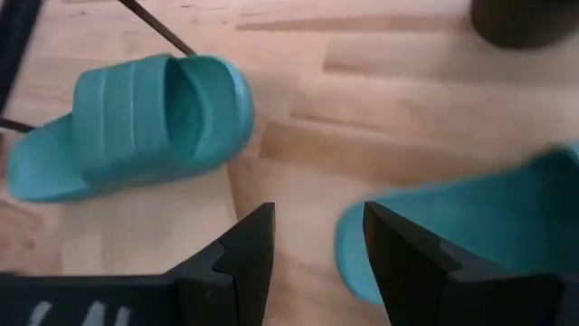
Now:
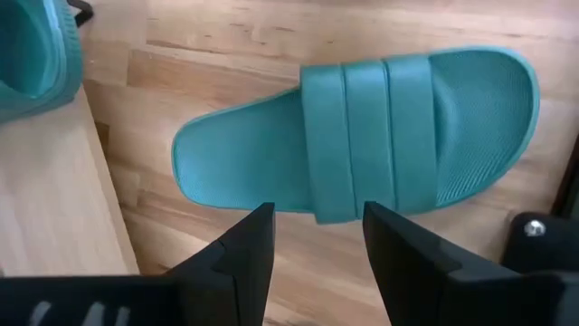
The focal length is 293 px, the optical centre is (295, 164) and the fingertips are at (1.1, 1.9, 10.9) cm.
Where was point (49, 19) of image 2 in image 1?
[235, 85]
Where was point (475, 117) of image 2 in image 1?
out of view
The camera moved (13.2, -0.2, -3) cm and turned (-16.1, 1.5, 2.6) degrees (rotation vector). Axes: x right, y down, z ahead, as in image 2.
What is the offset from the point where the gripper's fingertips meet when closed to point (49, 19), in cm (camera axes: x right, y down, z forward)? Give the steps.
Match in image 1: (235, 85)
Lens distortion: small
Corrected for the turn = (235, 85) rotated by (16.1, -1.5, -2.6) degrees = (213, -11)
Parallax in x = 213 - 49 = 164 px
Pixels from centre = 213 - 295 = -82 px
Depth = (focal length · move right - pixels from centre · move ahead) / parallax = (293 · 13.2 - (-82) · (-3)) / 164 = (3867.6 - 246) / 164 = 3621.6 / 164 = 22.1 cm
Right of the camera ≈ -18.8 cm
Down from the camera ≈ -11.1 cm
From the fingertips = (right, down, depth) - fingertips = (-18.8, -11.1, 22.1) - (1.1, 1.9, 10.9) = (-19.9, -13.0, 11.2) cm
Between the fingers? no
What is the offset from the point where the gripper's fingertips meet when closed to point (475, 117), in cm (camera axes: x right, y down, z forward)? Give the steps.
Match in image 1: out of view, so can't triangulate
Depth ≈ 18.5 cm
Right of the camera = (x - centre x) · depth / focal length = (475 - 295) · 18.5 / 293 = 11.4 cm
Down from the camera = (y - centre y) · depth / focal length = (117 - 164) · 18.5 / 293 = -3.0 cm
From the fingertips = (right, down, depth) - fingertips = (11.4, -3.0, 18.5) - (1.1, 1.9, 10.9) = (10.3, -4.9, 7.6) cm
Between the fingers? no
